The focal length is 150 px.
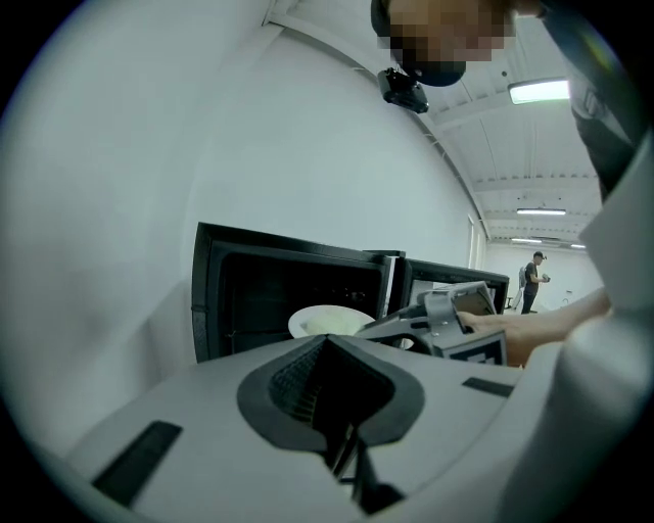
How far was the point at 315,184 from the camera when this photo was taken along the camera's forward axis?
28.68 inches

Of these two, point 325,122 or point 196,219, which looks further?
point 325,122

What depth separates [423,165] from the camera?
1.23 meters

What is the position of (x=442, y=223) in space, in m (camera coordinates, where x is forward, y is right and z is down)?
(1.531, 1.358, -0.450)

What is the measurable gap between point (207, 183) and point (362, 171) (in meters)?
0.83

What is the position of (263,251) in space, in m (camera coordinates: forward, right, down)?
(0.189, -0.082, -0.013)

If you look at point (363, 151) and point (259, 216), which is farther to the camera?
point (363, 151)

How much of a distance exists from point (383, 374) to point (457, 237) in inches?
104.15

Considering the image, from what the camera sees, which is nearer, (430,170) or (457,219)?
(430,170)

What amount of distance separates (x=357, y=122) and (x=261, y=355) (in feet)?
4.11

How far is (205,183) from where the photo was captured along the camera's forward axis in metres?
0.48

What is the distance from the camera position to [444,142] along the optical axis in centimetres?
125.6

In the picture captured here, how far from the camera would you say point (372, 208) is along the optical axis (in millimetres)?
937

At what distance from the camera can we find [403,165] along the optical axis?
106.7cm

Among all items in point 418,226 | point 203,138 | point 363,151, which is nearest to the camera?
point 203,138

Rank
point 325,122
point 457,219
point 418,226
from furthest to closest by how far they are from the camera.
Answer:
point 457,219, point 418,226, point 325,122

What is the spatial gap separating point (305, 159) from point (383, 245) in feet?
2.37

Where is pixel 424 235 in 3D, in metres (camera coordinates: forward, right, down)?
(1.309, 0.924, -0.248)

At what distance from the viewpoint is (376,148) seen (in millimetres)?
911

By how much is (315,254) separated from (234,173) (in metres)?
0.60

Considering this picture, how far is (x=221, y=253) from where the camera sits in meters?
0.17

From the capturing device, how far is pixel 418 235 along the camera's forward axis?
1.25 m

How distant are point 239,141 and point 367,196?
0.75 metres
